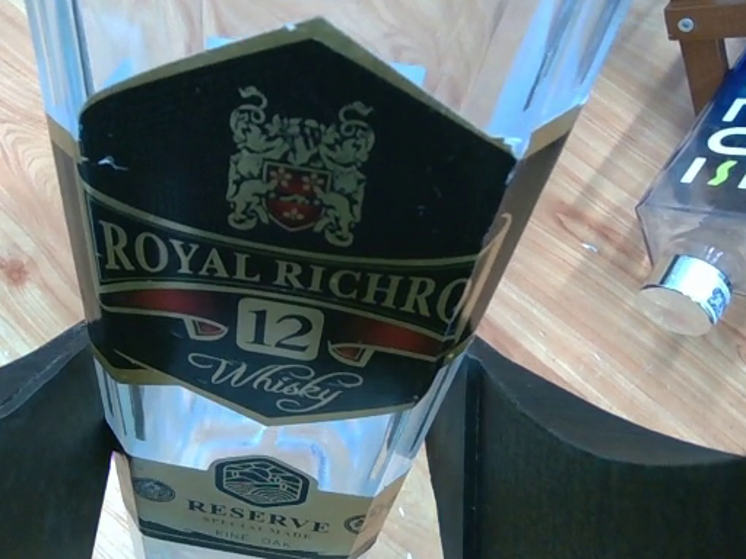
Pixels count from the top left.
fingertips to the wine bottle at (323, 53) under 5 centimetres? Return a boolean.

false

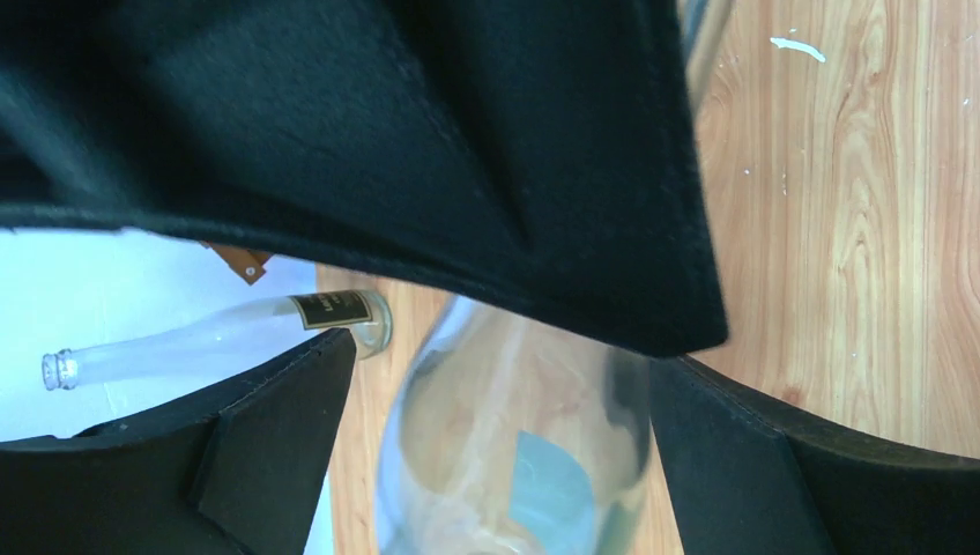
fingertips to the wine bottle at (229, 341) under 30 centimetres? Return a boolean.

false

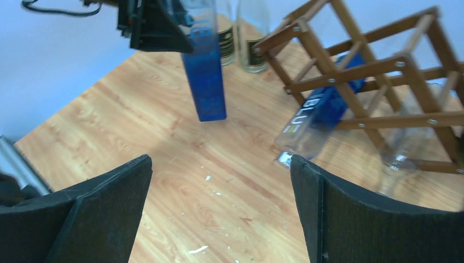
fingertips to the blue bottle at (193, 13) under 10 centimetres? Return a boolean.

false

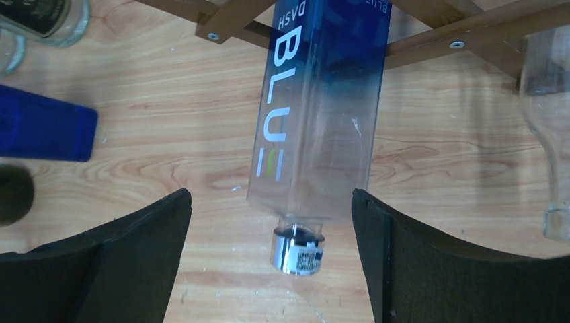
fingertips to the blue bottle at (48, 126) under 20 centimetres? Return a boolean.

false

